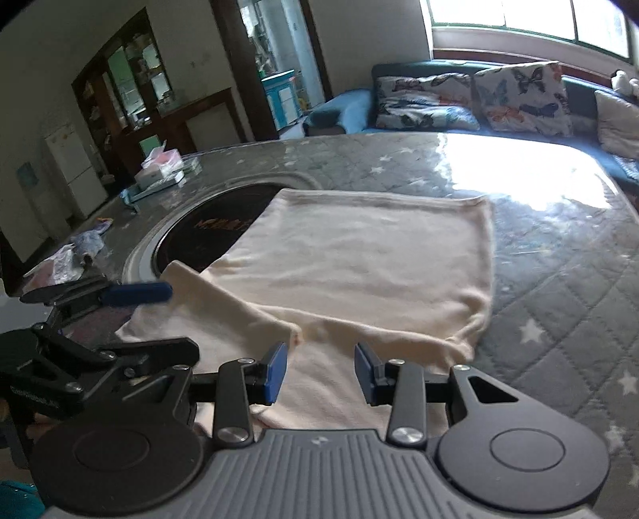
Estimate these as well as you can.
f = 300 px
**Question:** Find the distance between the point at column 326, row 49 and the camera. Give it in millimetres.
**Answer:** Estimated at 1602 mm.

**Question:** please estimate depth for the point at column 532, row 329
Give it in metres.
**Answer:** The point at column 532, row 329 sits about 0.178 m away.

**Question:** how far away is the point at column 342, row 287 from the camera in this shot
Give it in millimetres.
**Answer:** That's 253 mm.

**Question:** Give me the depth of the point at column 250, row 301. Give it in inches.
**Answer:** It's about 10.5 in away.

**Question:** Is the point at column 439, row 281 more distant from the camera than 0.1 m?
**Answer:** yes

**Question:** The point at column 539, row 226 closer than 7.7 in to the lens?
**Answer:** no

